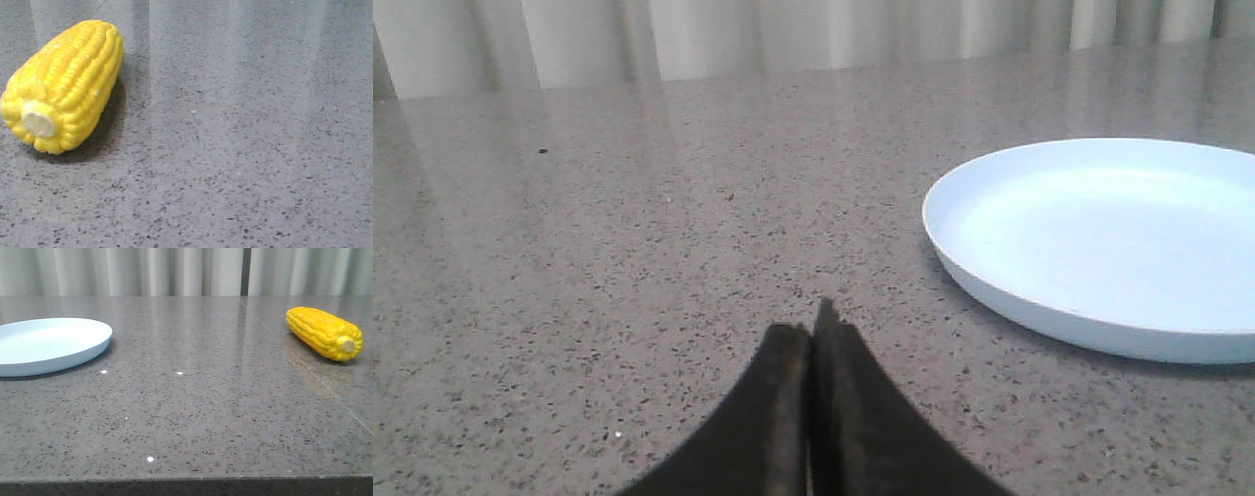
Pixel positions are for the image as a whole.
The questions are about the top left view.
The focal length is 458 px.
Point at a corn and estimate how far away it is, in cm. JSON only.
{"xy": [63, 87], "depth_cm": 23.9}
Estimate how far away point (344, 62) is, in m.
0.398
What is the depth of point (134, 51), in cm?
41.2
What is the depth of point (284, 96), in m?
0.338
